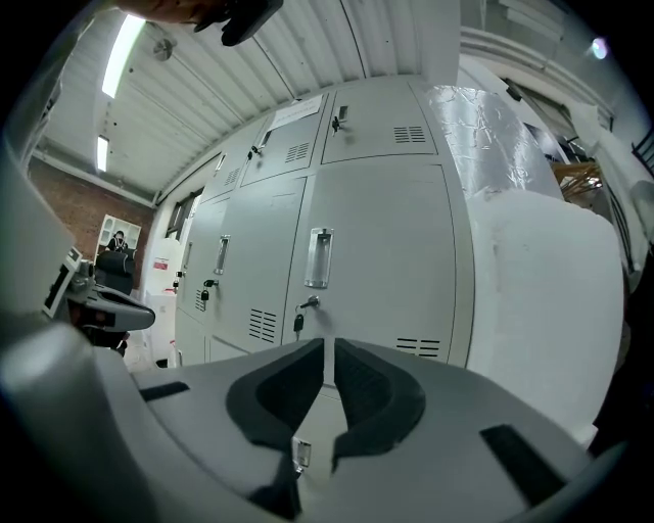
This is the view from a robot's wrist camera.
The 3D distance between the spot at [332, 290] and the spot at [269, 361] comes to 8 in.
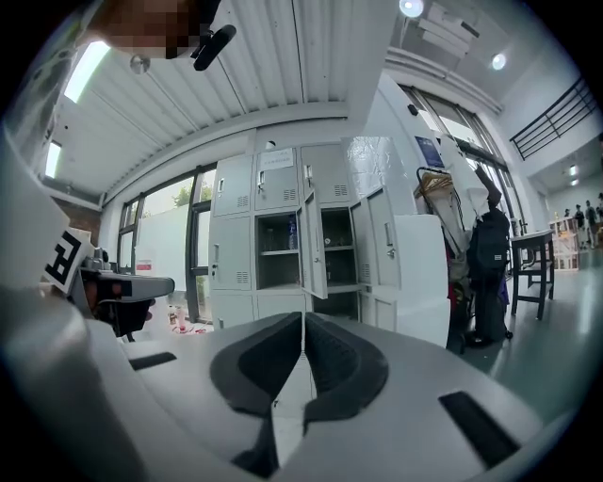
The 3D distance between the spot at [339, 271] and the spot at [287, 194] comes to 27 in.
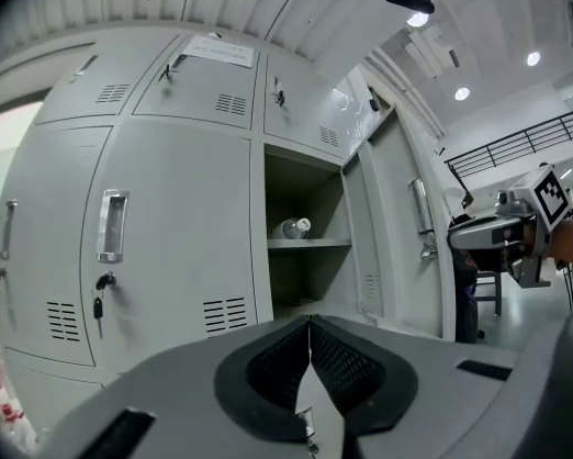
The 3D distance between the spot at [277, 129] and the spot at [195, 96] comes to 8 in.
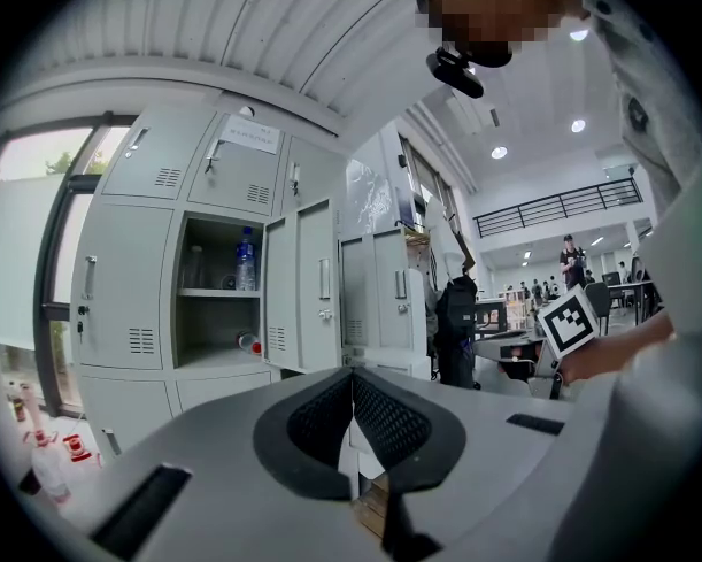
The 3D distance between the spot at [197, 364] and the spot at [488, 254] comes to 284 in.
